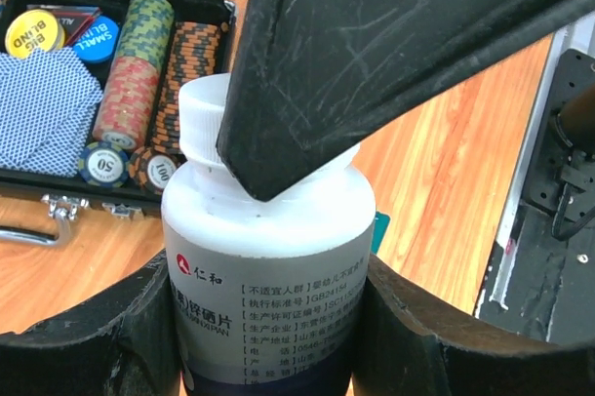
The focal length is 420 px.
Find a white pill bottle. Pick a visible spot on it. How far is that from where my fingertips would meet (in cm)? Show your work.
Where the fingertips would meet: at (269, 245), depth: about 14.9 cm
White pill bottle: at (267, 257), depth: about 8.4 cm
Ahead = object depth - fingertip depth = 8.4 - 14.9 = -6.5 cm
Right of the fingertips: about 0.0 cm
Down from the fingertips: about -0.5 cm
Straight-line distance = sqrt(ahead^2 + right^2 + down^2) = sqrt((-6.5)^2 + 0.0^2 + (-0.5)^2) = 6.5 cm
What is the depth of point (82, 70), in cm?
35.3
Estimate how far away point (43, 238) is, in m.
0.323
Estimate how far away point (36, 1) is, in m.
0.377
